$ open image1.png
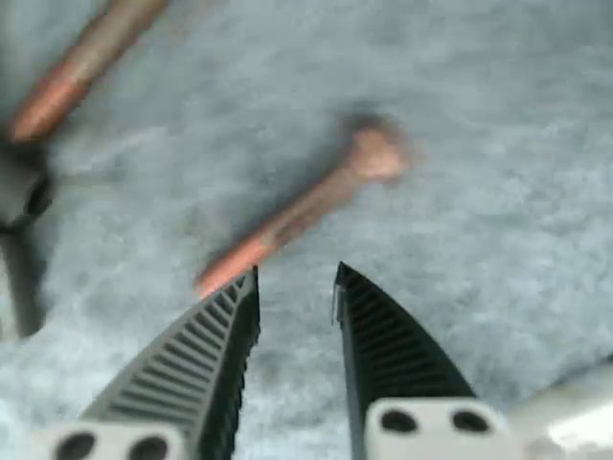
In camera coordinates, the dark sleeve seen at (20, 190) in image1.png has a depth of 12 centimeters.
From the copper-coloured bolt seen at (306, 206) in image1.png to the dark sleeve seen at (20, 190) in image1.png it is 8 centimeters.
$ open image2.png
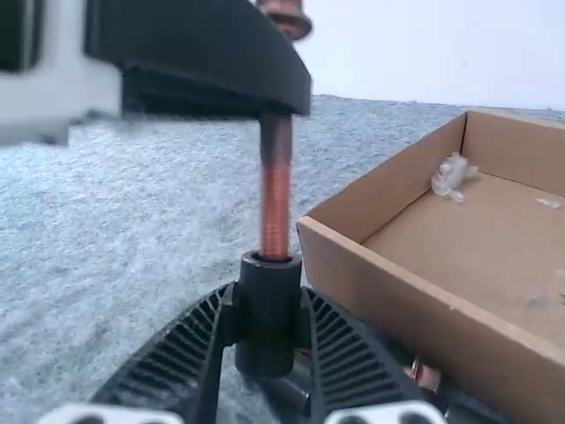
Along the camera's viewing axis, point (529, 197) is 24 centimeters out.
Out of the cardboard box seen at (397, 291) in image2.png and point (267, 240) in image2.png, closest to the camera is point (267, 240) in image2.png.
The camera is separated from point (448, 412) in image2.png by 12 centimeters.
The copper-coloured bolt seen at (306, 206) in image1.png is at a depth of 12 centimeters.
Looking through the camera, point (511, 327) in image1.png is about 15 centimeters away.
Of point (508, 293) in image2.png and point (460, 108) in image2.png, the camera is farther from point (460, 108) in image2.png.
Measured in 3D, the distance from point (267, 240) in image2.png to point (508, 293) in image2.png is 13 centimeters.
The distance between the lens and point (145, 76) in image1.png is 12 centimeters.
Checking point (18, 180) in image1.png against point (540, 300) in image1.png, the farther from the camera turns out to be point (540, 300) in image1.png.
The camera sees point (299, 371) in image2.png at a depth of 14 centimeters.
